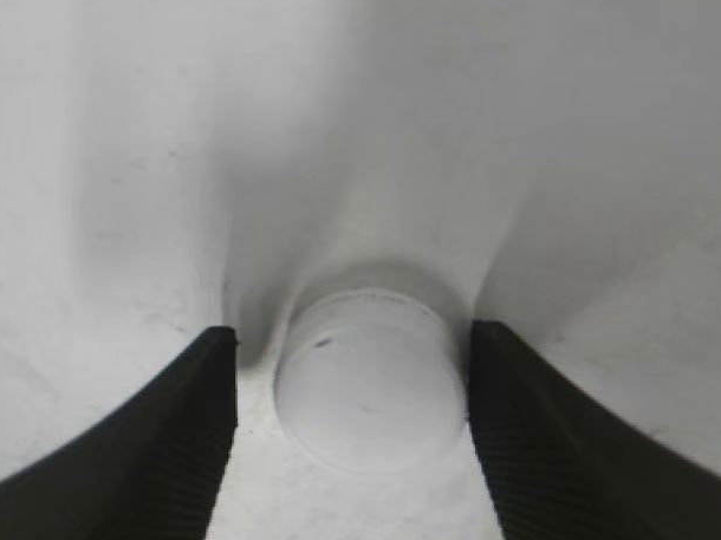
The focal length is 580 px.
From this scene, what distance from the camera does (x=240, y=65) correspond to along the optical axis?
10.0 centimetres

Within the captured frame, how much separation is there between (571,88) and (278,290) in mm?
66

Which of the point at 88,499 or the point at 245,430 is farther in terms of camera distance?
the point at 245,430

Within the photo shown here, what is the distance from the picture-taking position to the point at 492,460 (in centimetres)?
10.9

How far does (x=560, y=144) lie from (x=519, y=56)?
0.02 metres

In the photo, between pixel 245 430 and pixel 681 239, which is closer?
pixel 681 239

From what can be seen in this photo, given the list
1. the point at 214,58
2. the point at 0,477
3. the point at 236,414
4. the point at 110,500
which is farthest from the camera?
the point at 0,477

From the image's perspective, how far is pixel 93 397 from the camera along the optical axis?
13.5 cm

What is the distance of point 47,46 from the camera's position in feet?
0.34

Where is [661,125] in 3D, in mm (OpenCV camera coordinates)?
(50, -24, 97)

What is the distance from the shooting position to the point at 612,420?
8.4 centimetres

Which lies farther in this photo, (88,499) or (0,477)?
(0,477)

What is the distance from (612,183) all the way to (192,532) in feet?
0.30

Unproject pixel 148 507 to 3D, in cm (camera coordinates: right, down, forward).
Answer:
(-2.6, 2.9, 7.4)

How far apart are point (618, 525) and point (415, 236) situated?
2.39 inches

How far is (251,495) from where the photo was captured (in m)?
0.14

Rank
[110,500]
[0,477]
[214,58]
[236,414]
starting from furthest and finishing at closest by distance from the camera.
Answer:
[0,477], [236,414], [214,58], [110,500]

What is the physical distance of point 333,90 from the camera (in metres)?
0.10

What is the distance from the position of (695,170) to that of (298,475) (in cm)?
10.4

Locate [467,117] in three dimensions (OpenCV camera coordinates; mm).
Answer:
(19, -27, 100)

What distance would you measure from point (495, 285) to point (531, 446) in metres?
0.03

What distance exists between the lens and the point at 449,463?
13.2cm

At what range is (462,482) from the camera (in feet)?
0.44
